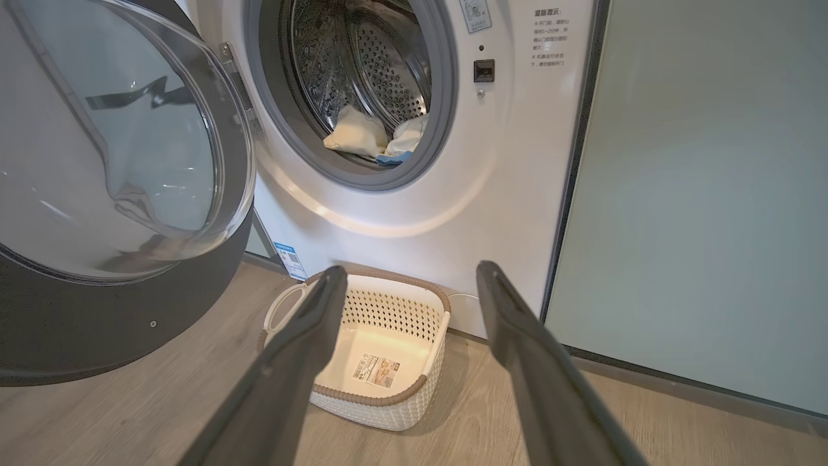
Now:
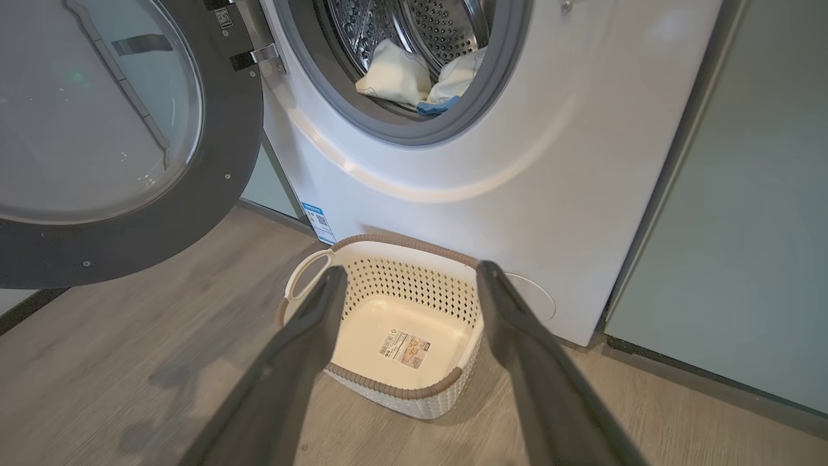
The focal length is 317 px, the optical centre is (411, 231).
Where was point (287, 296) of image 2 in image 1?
[266, 328]
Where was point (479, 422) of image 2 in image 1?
[446, 429]
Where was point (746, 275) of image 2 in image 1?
[632, 280]
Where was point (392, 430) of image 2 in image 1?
[369, 445]
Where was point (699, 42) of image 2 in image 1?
[567, 121]
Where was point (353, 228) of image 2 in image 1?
[325, 263]
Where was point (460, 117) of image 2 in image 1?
[413, 169]
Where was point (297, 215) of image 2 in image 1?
[269, 254]
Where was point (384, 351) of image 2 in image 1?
[358, 374]
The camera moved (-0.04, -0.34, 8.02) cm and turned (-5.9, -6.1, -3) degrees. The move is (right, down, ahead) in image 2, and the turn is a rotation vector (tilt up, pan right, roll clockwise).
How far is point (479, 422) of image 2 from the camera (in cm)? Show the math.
Match in image 1: (446, 429)
Lens distortion: small
Without the rotation = (446, 429) rotated by (5.9, 6.1, 3) degrees = (468, 391)
Shift in y = 391 - 422 = -31 px
Pixels from centre = 391 - 231 = 160 px
Depth = (focal length × move down - pixels from centre × move ahead) / shift = (317 × (-0.34) - 160 × 8.02) / (-31) = (-107.78 - 1283.2) / (-31) = -1390.98 / (-31) = 44.9 cm
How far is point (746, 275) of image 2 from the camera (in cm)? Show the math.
Match in image 1: (632, 280)
Lens distortion: too large to triangulate
Depth by eye ≈ 27.8 cm
